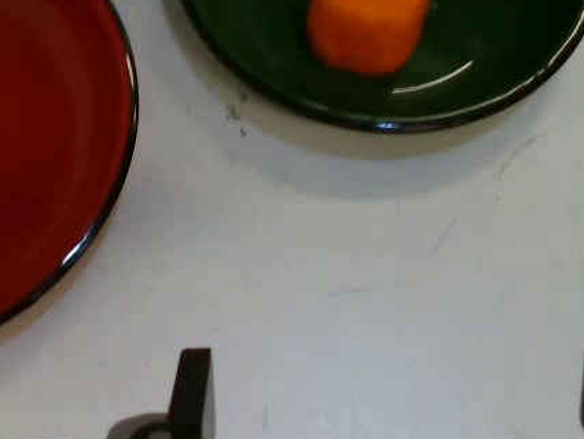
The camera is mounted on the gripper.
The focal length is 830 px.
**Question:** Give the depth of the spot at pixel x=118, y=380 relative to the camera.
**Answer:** About 38.3cm

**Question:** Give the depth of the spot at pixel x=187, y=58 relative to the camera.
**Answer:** About 44.5cm

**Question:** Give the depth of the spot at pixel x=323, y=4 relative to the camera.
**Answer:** About 41.9cm

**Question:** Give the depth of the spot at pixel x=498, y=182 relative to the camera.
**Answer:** About 43.3cm

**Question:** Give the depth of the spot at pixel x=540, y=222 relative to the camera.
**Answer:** About 42.7cm

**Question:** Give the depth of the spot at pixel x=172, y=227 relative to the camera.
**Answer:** About 41.1cm

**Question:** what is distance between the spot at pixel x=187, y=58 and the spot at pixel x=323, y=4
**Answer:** About 7.9cm

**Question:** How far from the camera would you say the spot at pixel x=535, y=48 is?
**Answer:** About 44.4cm

